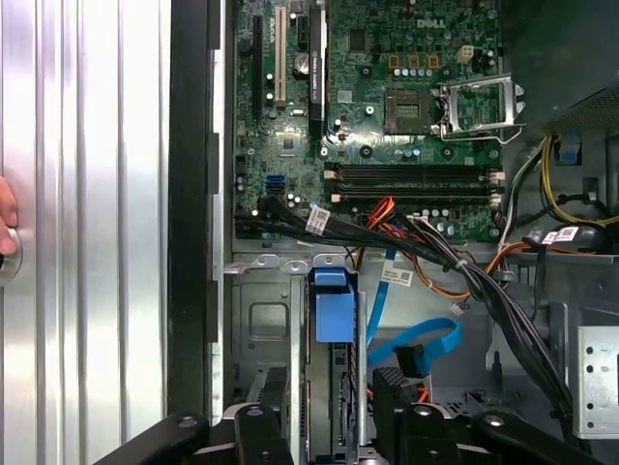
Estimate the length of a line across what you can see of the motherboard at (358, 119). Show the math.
Real span ≈ 24.0 cm
Edges: (236, 118), (495, 121)
Span in pixels = √((495 − 236)² + (121 − 118)²) = 259 px
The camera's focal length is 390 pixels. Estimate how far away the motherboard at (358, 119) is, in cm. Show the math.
Distance from the camera = focal length × real span / span in pixels = 390 × 24.0 / 259 = 36.1 cm
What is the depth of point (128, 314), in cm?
36.6
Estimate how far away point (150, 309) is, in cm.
36.6
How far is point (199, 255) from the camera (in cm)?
19.2
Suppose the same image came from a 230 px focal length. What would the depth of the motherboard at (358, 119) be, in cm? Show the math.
Distance from the camera = focal length × real span / span in pixels = 230 × 24.0 / 259 = 21.3 cm
